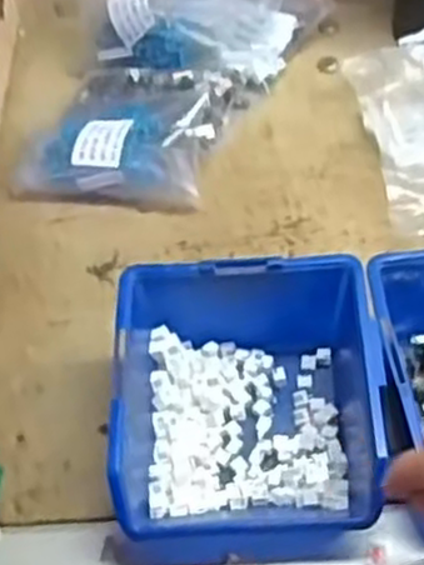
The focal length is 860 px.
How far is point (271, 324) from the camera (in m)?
0.381
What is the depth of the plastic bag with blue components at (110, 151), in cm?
52.9
